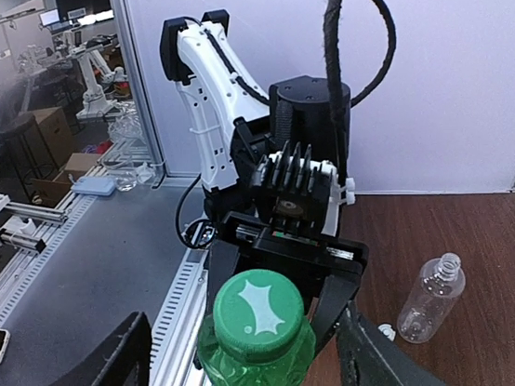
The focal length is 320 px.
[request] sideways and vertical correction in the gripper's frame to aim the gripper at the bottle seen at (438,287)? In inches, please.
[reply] 9.8 right, 7.4 down
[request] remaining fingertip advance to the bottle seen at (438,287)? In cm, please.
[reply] 16.9
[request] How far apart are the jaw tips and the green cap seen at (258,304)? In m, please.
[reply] 0.011
